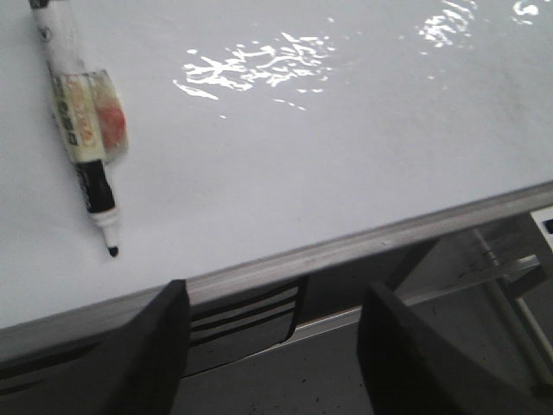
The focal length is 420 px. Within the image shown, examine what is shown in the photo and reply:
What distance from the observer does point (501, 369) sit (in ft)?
3.52

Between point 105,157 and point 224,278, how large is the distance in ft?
0.35

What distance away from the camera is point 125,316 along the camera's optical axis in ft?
0.83

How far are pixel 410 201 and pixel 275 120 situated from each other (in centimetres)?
11.2

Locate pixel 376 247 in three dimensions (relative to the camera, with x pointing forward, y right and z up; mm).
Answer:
(289, 67, -39)

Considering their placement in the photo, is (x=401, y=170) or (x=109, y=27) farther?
(x=401, y=170)

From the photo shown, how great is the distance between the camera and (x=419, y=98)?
26.3 centimetres

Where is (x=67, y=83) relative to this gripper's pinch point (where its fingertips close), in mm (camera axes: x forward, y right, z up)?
(67, -89, 78)

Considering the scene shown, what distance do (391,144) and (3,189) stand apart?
0.22 metres

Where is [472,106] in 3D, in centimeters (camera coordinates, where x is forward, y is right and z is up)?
(27.5, 12.5, 5.3)

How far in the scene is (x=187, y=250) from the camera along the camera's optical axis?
25.4 centimetres

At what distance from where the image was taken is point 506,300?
45.11 inches

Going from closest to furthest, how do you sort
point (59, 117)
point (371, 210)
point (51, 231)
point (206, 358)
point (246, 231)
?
point (59, 117) → point (51, 231) → point (246, 231) → point (371, 210) → point (206, 358)

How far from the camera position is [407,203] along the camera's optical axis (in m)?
0.29

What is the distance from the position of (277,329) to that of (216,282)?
1.003 ft

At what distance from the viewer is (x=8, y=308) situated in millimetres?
235

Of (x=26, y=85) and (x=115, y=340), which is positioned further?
(x=26, y=85)

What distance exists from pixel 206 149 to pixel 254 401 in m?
0.93

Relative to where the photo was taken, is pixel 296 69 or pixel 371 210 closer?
pixel 296 69

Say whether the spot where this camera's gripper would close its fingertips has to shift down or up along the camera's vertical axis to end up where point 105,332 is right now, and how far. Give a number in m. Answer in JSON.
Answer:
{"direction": "down", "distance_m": 0.051}

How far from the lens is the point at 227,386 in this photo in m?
1.02

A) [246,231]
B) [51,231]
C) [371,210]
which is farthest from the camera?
[371,210]

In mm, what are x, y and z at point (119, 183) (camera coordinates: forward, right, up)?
(230, -84, 3)

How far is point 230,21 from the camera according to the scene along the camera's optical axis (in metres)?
0.22

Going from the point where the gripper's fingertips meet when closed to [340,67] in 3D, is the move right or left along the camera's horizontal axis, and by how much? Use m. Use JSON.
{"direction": "right", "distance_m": 0.037}

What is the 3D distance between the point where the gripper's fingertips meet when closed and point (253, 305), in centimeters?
32.4

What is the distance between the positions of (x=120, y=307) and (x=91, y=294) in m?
0.02
